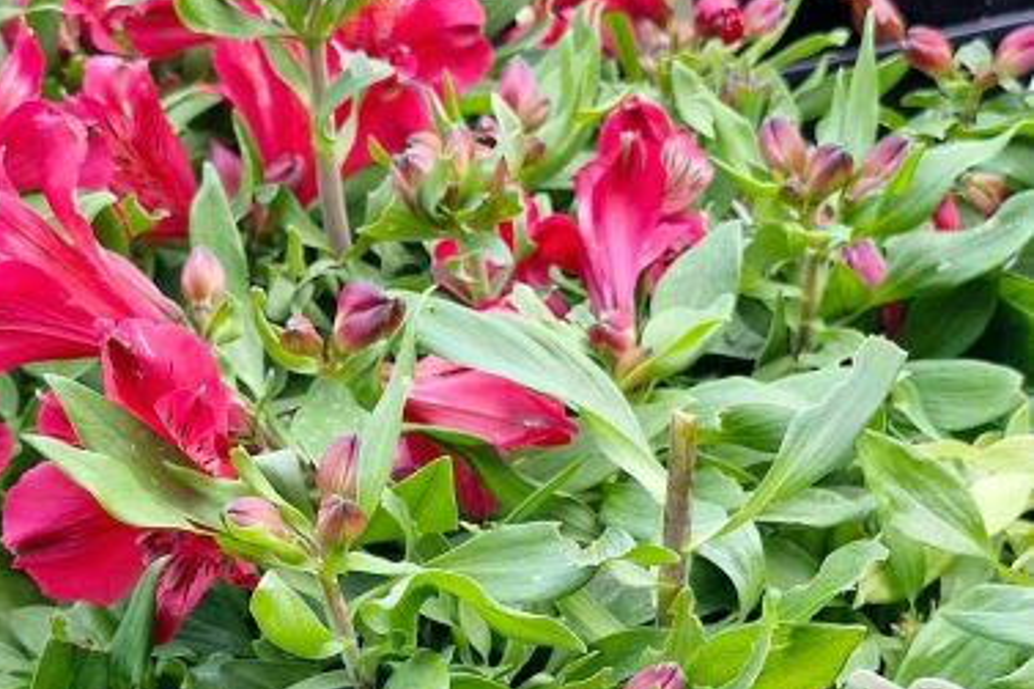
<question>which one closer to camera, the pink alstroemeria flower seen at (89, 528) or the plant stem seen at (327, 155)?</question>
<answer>Between the pink alstroemeria flower seen at (89, 528) and the plant stem seen at (327, 155), the one that comes first in depth is the pink alstroemeria flower.</answer>
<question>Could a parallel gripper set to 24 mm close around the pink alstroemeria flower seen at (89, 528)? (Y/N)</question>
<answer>N</answer>
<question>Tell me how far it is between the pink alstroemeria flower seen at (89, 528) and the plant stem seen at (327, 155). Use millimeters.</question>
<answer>Between the pink alstroemeria flower seen at (89, 528) and the plant stem seen at (327, 155), the distance is 160 mm.</answer>
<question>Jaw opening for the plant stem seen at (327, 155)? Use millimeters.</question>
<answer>The plant stem seen at (327, 155) has a width of 6 mm.</answer>
